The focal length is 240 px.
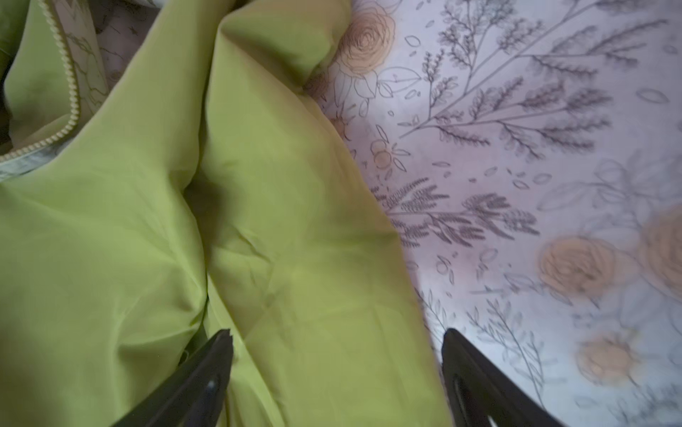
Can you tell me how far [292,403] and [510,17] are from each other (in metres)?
0.242

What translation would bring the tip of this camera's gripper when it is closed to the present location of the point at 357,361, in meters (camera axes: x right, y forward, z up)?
(0.014, 0.052, -0.037)

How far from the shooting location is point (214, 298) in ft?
0.535

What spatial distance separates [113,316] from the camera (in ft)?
0.501

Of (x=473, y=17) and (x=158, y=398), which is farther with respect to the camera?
(x=473, y=17)

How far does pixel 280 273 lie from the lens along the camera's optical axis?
0.526ft

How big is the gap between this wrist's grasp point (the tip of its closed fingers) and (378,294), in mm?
53

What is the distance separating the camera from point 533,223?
115mm

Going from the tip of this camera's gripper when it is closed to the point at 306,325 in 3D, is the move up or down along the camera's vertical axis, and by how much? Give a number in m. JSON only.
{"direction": "down", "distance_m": 0.022}

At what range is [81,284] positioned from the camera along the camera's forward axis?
0.480 feet

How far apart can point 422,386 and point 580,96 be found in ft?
0.506

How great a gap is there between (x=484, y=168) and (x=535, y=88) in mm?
40

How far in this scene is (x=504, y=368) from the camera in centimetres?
12.1

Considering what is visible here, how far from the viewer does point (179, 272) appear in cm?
15.5

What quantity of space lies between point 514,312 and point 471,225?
0.044 m

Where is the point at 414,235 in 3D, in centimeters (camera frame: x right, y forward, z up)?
(4.5, 13.8, -1.4)

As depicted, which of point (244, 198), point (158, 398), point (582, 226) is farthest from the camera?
point (244, 198)

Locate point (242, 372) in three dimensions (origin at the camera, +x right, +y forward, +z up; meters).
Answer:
(-0.065, 0.164, -0.105)

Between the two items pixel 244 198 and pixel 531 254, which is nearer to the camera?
pixel 531 254

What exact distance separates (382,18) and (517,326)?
0.174m

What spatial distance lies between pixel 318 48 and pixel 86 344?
22.2cm

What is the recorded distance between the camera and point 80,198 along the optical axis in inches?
4.96

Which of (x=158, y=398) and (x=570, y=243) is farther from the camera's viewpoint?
(x=570, y=243)

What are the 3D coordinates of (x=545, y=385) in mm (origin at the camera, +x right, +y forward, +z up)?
(100, 114, -79)

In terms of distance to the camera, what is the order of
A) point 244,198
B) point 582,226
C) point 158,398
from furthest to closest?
point 244,198
point 582,226
point 158,398

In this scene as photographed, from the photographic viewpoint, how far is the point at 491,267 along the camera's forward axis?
0.123 m

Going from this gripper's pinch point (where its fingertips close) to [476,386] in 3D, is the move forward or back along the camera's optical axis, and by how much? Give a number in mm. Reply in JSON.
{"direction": "back", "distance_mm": 22}
